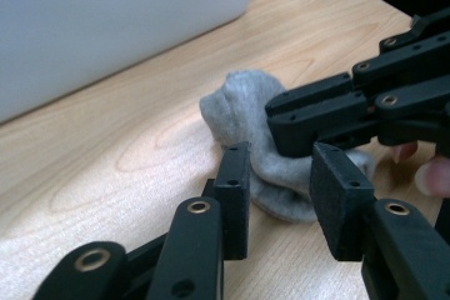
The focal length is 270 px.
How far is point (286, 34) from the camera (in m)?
0.243
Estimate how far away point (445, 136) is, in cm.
8.9
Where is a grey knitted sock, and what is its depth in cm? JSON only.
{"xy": [231, 108], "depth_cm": 11.5}
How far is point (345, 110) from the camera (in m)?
0.103
